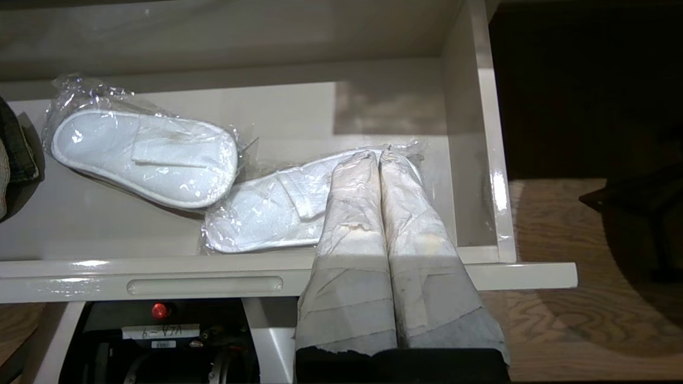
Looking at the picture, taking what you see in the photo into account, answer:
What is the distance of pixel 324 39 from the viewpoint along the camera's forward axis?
47.9 centimetres

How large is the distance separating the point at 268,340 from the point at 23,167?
16.70 inches

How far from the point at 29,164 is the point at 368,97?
47.2 cm

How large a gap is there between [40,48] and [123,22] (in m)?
0.137

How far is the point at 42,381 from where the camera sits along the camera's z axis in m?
0.623

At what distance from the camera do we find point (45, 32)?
0.439 m

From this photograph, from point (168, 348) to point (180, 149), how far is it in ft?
1.155

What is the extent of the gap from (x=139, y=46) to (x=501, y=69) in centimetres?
80.7

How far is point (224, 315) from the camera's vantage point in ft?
2.065

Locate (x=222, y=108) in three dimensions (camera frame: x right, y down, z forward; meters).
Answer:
(-0.167, -0.118, 0.543)

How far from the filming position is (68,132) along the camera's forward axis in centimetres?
51.1

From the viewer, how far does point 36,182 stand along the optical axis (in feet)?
1.758

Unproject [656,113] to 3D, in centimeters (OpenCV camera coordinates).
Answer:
(74.5, -18.5, 89.6)

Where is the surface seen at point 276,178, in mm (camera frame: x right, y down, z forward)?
(-83, -17, 491)

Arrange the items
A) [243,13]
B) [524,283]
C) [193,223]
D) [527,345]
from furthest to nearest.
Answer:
[527,345] > [193,223] > [243,13] > [524,283]

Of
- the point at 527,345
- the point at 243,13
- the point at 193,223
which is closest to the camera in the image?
the point at 243,13

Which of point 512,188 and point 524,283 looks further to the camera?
point 512,188

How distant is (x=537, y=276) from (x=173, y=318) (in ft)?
1.820

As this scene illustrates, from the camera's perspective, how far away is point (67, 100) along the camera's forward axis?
52.5 centimetres

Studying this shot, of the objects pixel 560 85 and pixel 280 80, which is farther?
pixel 560 85

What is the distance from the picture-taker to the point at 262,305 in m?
0.632

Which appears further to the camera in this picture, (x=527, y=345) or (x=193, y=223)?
(x=527, y=345)

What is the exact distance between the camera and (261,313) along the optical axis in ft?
2.029
